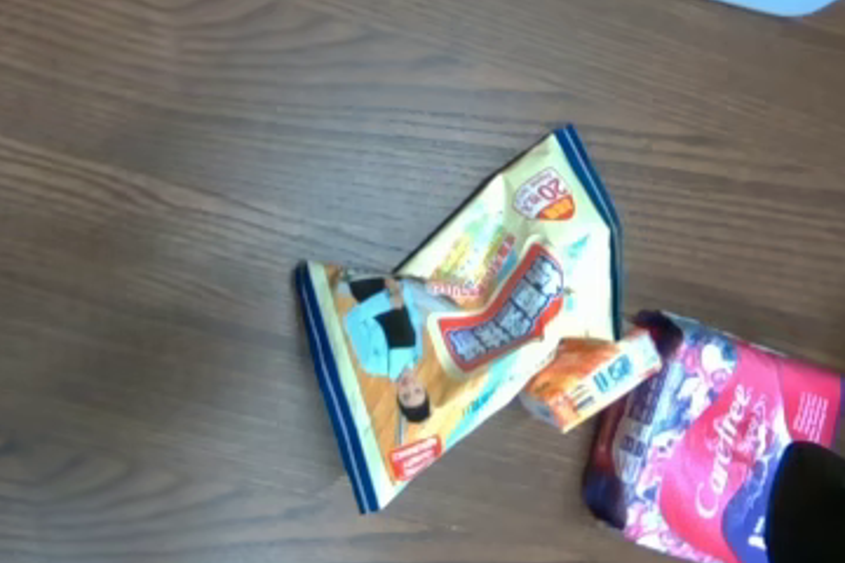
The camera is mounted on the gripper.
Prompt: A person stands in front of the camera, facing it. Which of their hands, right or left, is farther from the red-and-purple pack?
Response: right

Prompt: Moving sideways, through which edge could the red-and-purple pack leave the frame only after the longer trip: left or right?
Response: left

